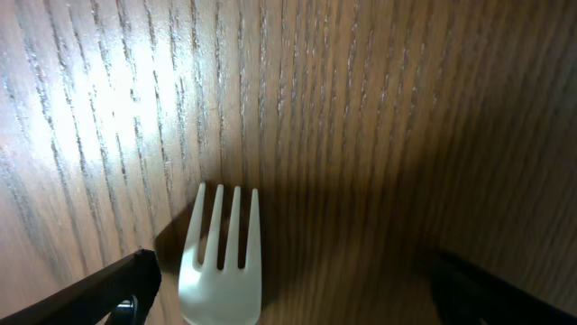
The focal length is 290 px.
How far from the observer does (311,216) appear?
0.09 meters

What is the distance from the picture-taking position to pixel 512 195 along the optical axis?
0.09m

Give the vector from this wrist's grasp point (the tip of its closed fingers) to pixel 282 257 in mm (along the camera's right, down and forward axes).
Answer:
(-2, -2, 4)

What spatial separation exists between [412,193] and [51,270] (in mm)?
128

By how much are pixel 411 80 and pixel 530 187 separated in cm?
5.0

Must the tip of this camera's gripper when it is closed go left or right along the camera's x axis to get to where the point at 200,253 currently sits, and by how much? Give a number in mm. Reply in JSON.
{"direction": "left", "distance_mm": 28}

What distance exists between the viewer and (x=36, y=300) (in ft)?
0.36

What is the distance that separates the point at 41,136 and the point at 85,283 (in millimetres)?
46

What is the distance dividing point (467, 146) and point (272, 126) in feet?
0.18

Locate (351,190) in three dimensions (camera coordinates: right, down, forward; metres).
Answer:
(0.018, 0.008, 0.089)

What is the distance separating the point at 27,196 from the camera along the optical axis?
0.307ft

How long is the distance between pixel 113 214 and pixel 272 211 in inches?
2.07

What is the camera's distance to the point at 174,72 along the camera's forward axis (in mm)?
77

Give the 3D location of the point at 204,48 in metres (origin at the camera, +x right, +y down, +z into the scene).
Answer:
(-0.022, -0.029, 0.075)

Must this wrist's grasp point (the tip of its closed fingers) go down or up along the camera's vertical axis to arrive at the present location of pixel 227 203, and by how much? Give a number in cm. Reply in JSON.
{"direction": "up", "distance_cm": 2.1}

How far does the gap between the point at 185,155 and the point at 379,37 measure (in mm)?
62

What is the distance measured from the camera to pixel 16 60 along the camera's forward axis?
7.7cm

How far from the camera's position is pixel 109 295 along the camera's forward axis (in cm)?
7.6

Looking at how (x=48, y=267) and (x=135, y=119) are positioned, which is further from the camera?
(x=48, y=267)

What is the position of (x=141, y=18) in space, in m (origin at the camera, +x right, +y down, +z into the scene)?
(-0.037, -0.036, 0.072)

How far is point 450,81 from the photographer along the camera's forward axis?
7.6 centimetres

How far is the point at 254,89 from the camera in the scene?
78 mm

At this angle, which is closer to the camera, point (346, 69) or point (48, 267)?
point (346, 69)

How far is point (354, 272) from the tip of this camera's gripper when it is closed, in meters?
0.02

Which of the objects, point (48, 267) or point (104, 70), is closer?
point (104, 70)
